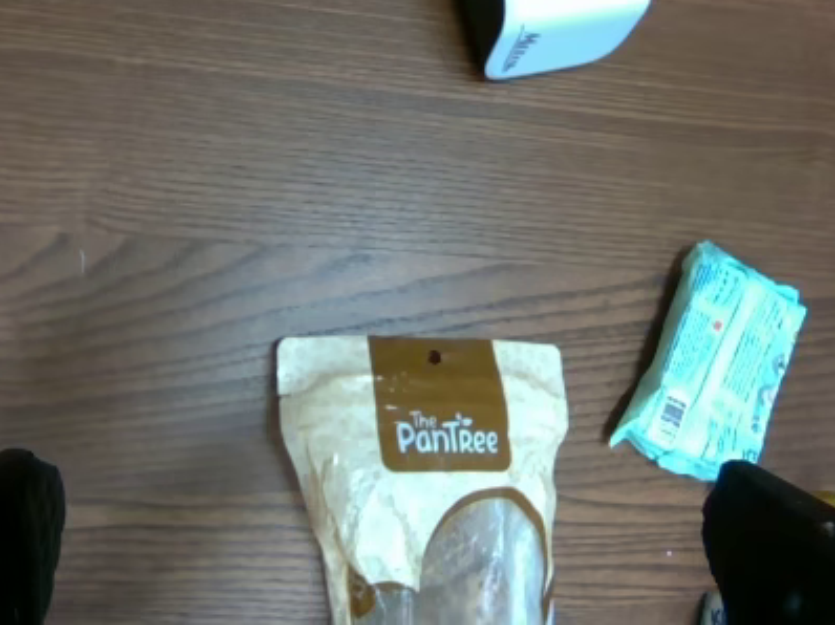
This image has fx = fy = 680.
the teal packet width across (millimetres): 71
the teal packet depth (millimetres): 359
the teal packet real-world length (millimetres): 118
